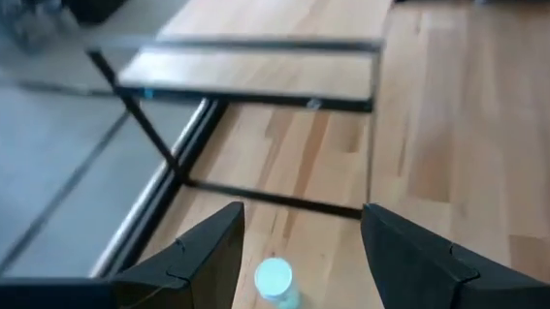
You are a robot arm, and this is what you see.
Operator: At what distance from the camera does the spot at pixel (517, 144) appear?
A: 21.6 inches B: 11.7 inches
Robot: B
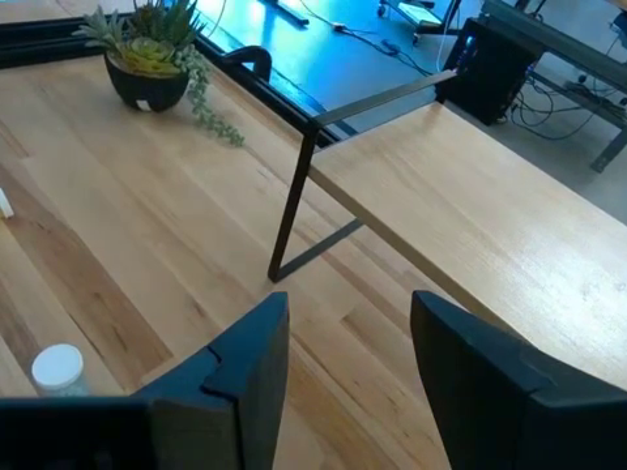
Operator: At what distance from the camera does the spot at pixel (321, 430) appear?
A: 44.2 inches B: 81.2 inches C: 24.1 inches D: 13.1 inches
Robot: D
